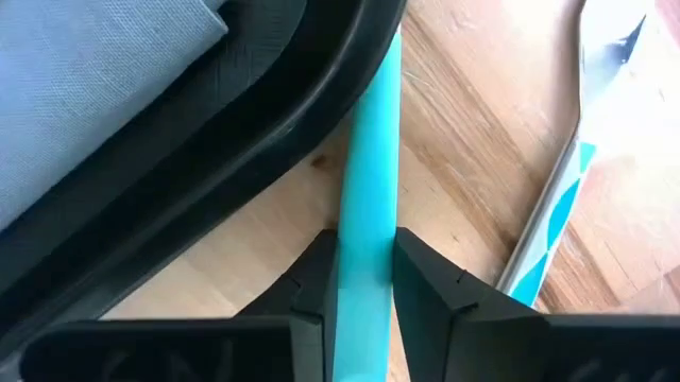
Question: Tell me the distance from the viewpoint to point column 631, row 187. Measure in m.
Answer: 0.112

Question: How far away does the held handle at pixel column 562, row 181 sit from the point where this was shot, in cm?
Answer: 10.3

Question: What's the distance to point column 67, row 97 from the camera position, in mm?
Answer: 86

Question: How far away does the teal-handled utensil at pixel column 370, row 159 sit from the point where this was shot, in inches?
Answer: 3.8

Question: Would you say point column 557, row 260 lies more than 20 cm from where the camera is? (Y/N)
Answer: N

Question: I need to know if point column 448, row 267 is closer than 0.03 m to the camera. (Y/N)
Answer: N

